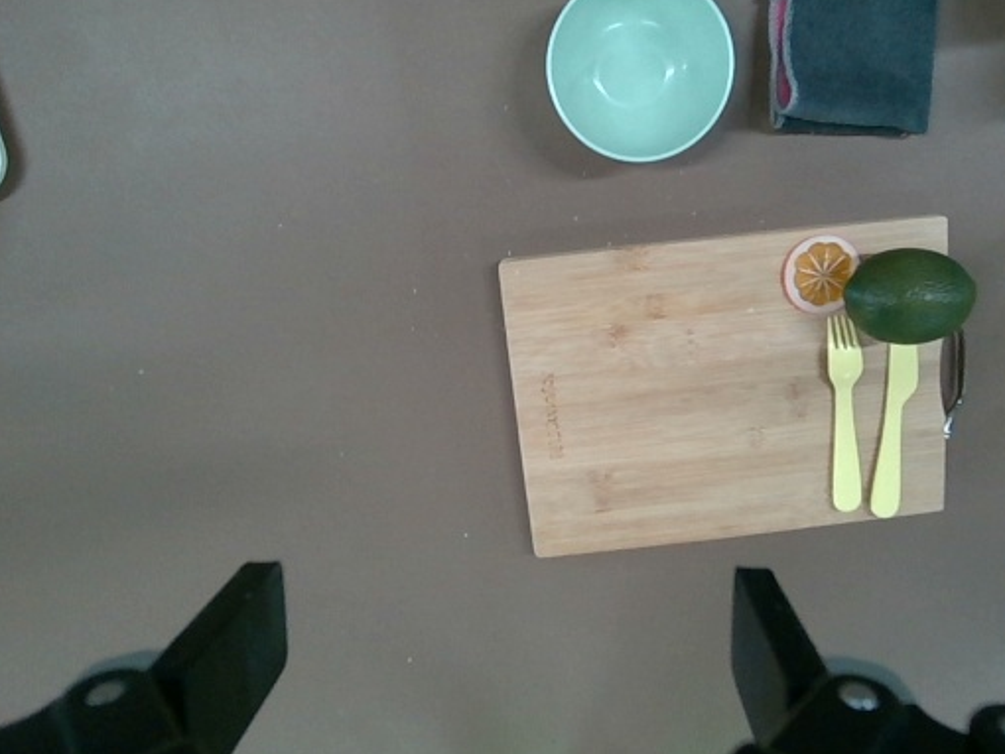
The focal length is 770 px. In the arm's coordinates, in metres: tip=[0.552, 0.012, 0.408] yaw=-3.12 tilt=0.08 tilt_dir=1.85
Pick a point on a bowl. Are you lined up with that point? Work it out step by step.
Bowl: pixel (637, 60)
Going straight down, the gripper lands at: (534, 287)
Error right in the picture ≈ 0.072 m
Error up in the picture ≈ 0.156 m
Picture right, in the arm's axes = (cos(yaw), sin(yaw)) = (cos(-3.12), sin(-3.12)) = (-1.000, -0.022)
Picture up, in the arm's axes = (-sin(yaw), cos(yaw)) = (0.022, -1.000)
Move = error right × picture right + error up × picture up = 0.072 × (-1.000, -0.022) + 0.156 × (0.022, -1.000) = (-0.069, -0.158) m
New position = tip + move = (0.552, 0.012) + (-0.069, -0.158) = (0.483, -0.146) m
Length of the move = √((-0.069)² + (-0.158)²) = 0.172 m
Lined up (within 0.02 m)? 0.172 ≥ 0.02, so no
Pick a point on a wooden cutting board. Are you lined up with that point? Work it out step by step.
Wooden cutting board: pixel (672, 398)
Going straight down, the gripper lands at: (534, 287)
Error right in the picture ≈ 0.101 m
Error up in the picture ≈ -0.087 m
Picture right, in the arm's axes = (cos(yaw), sin(yaw)) = (cos(-3.12), sin(-3.12)) = (-1.000, -0.022)
Picture up, in the arm's axes = (-sin(yaw), cos(yaw)) = (0.022, -1.000)
Move = error right × picture right + error up × picture up = 0.101 × (-1.000, -0.022) + (-0.087) × (0.022, -1.000) = (-0.103, 0.085) m
New position = tip + move = (0.552, 0.012) + (-0.103, 0.085) = (0.449, 0.097) m
Length of the move = √((-0.103)² + 0.085²) = 0.134 m
Lined up (within 0.02 m)? 0.134 ≥ 0.02, so no
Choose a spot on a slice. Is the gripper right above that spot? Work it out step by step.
Slice: pixel (822, 264)
Going straight down, the gripper lands at: (534, 287)
Error right in the picture ≈ 0.207 m
Error up in the picture ≈ 0.014 m
Picture right, in the arm's axes = (cos(yaw), sin(yaw)) = (cos(-3.12), sin(-3.12)) = (-1.000, -0.022)
Picture up, in the arm's axes = (-sin(yaw), cos(yaw)) = (0.022, -1.000)
Move = error right × picture right + error up × picture up = 0.207 × (-1.000, -0.022) + 0.014 × (0.022, -1.000) = (-0.207, -0.019) m
New position = tip + move = (0.552, 0.012) + (-0.207, -0.019) = (0.345, -0.007) m
Length of the move = √((-0.207)² + (-0.019)²) = 0.208 m
Lined up (within 0.02 m)? 0.208 ≥ 0.02, so no
